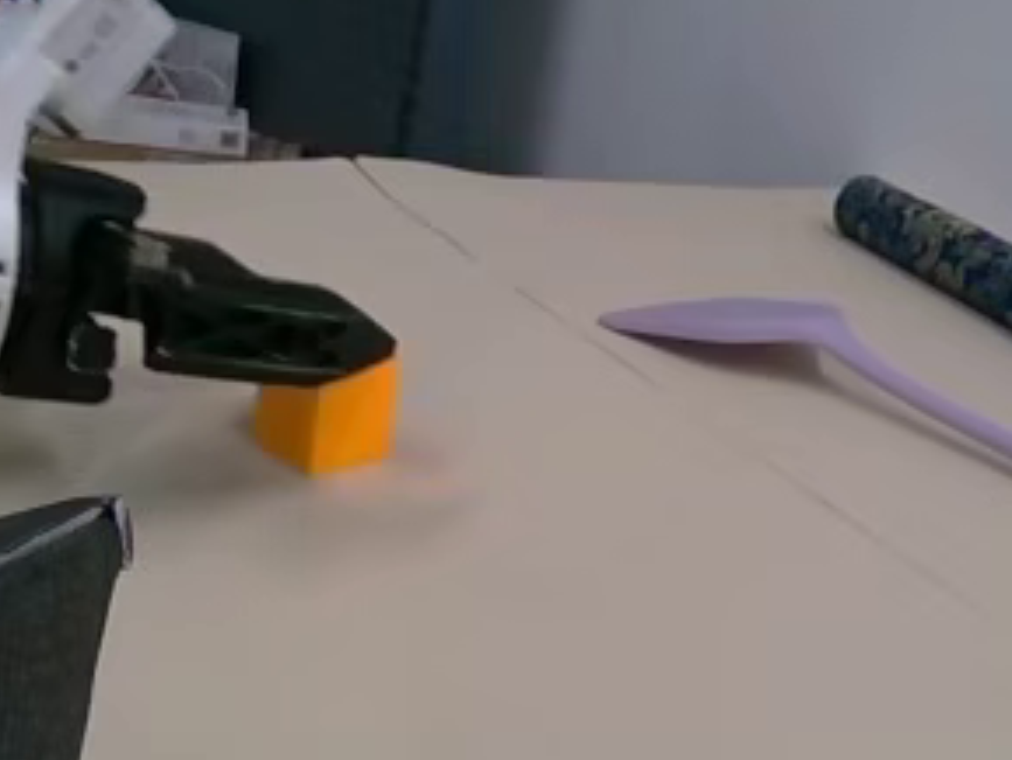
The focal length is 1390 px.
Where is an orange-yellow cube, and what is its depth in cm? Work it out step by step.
Position in the image: (337, 425)
Edge pixels: (258, 438), (395, 408)
Apparent size = sqrt((395 - 258)^2 + (438 - 408)^2) = 140 px
Physical size: about 4.3 cm
Depth = focal length * physical size / apparent size = 1390 * 4.3 / 140 = 42.7 cm
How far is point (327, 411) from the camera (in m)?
0.411
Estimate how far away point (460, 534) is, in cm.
39.8
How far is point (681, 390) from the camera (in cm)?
54.6
